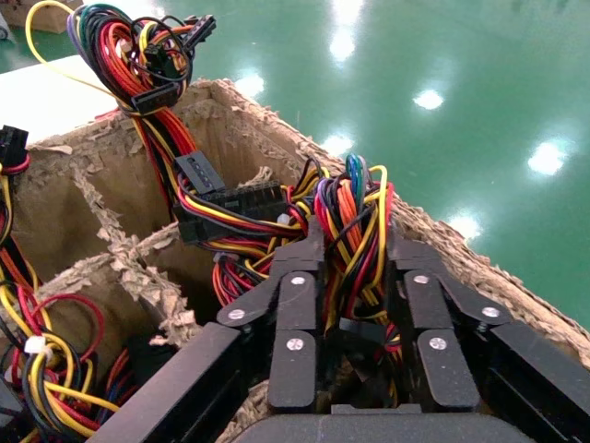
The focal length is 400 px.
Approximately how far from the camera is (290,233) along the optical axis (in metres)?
0.165

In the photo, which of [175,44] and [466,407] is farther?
[175,44]

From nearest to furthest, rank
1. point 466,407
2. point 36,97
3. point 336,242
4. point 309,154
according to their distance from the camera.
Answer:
point 466,407 < point 336,242 < point 309,154 < point 36,97

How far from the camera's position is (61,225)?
0.752ft

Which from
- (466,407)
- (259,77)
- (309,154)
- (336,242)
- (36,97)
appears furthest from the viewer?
(259,77)

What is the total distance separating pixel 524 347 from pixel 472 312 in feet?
0.049

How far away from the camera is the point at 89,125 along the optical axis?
0.715ft

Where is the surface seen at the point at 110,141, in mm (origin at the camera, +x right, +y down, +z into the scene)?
(-100, -43, 226)

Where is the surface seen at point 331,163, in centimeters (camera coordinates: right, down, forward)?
(1.8, -2.7, 19.2)

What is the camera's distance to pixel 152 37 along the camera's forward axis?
209 mm

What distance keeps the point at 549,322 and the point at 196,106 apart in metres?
0.207

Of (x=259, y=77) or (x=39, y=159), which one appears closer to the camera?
(x=39, y=159)

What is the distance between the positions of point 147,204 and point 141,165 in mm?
27

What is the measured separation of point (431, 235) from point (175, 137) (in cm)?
15.3

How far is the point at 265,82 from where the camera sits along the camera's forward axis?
69.62 inches

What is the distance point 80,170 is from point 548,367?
225mm

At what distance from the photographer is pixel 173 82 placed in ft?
0.684

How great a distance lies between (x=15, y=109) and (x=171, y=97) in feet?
2.133

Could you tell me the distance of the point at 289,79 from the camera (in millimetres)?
1784

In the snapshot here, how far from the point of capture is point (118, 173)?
0.236 meters

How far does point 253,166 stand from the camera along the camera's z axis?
0.235m

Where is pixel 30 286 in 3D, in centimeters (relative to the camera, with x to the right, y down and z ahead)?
(-13.8, 3.4, 21.9)

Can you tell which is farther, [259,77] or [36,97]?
[259,77]
